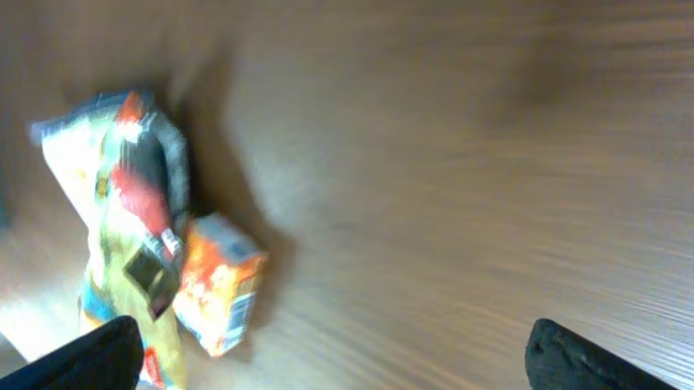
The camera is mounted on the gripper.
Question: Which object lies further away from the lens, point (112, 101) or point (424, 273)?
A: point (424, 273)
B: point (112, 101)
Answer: B

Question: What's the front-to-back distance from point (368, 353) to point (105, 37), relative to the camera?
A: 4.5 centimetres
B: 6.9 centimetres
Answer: B

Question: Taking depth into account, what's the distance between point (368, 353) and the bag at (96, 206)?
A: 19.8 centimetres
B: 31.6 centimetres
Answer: A

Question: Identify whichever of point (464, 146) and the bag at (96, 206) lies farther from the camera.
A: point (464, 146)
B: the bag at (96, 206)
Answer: B

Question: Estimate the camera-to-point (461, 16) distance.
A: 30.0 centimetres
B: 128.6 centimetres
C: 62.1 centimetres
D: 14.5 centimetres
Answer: D

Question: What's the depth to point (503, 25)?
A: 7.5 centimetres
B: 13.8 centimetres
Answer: B

